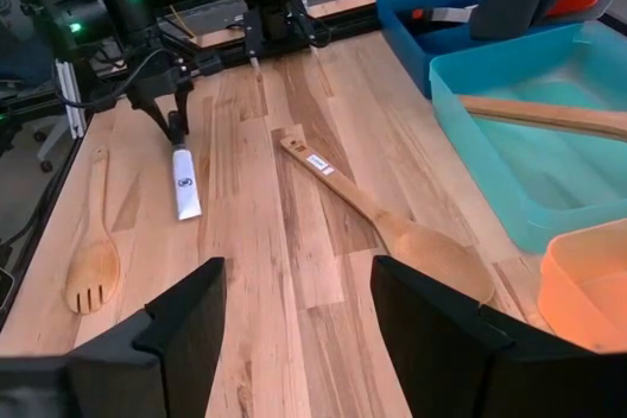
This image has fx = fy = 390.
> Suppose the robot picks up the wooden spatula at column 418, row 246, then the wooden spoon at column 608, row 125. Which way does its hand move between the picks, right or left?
Right.
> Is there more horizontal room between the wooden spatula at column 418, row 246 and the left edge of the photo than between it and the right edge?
Yes.
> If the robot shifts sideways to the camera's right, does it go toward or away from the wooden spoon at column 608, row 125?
Toward.
